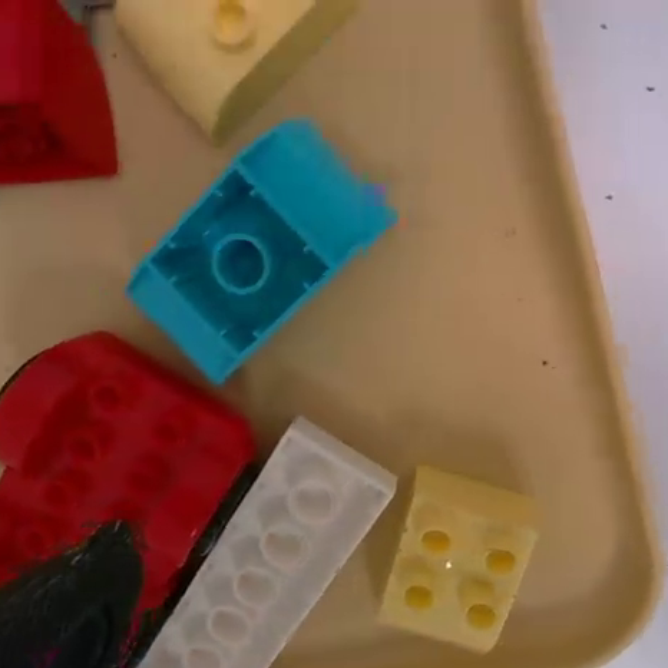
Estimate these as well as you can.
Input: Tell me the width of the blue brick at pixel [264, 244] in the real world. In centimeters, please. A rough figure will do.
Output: Maybe 3 cm.
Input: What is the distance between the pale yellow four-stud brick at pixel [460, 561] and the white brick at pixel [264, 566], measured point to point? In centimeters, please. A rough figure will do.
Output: Approximately 5 cm.
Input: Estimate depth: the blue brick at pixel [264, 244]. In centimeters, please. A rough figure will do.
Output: 13 cm from the camera.
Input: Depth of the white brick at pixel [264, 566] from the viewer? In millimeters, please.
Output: I'd estimate 152 mm.
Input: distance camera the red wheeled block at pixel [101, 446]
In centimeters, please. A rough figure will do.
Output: Maybe 14 cm.
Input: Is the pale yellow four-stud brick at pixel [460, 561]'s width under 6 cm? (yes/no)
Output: Yes
